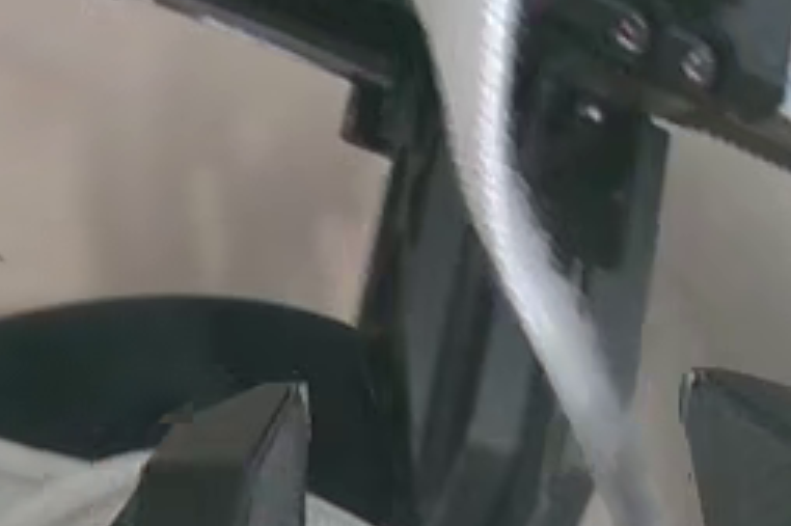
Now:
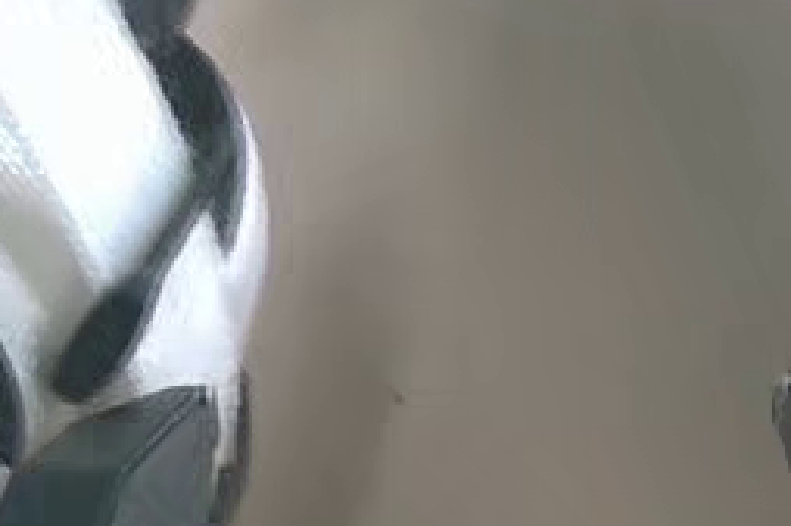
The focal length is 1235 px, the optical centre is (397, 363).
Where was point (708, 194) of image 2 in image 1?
out of view
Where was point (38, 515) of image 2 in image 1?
on the gripper
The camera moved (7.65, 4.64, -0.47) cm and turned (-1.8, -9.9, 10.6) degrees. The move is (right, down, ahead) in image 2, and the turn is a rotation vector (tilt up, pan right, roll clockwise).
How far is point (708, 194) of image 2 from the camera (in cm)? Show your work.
Match in image 1: out of view, so can't triangulate
Depth by eye ≈ 21.8 cm
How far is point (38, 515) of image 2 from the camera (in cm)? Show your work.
Match in image 1: it moves with the camera, so can't triangulate
Depth by eye ≈ 7.5 cm
